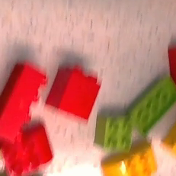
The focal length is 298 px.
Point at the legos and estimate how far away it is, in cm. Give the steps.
Location: (73, 91)
Opposite edges: (53, 81), (96, 99)
Apparent size = √((96 − 53)² + (99 − 81)²) = 47 px
Actual size ≈ 4.2 cm
Depth = focal length × actual size ÷ apparent size = 298 × 4.2 ÷ 47 = 26.6 cm
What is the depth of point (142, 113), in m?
0.312
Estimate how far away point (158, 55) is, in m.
0.325
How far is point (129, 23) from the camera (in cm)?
30.4
